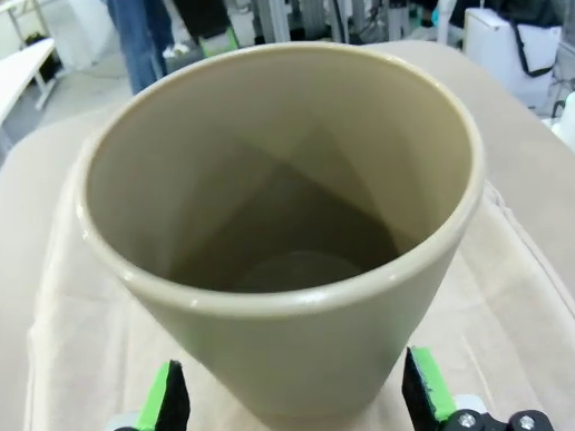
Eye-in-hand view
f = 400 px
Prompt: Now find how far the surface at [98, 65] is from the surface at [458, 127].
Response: 140 inches

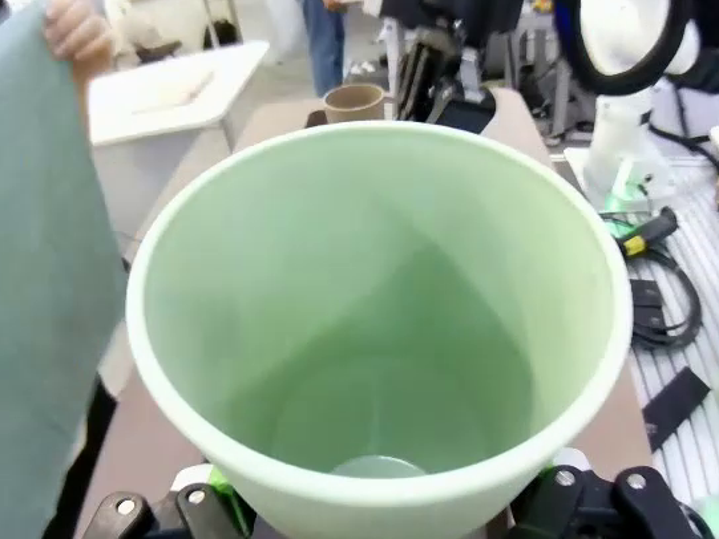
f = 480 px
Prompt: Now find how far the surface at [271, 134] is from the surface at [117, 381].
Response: 44 inches

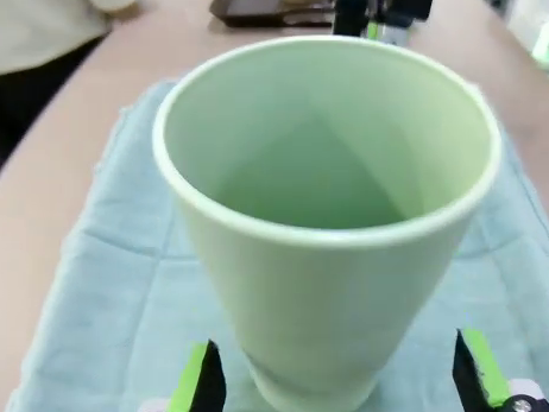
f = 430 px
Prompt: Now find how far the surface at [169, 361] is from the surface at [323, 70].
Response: 7 inches

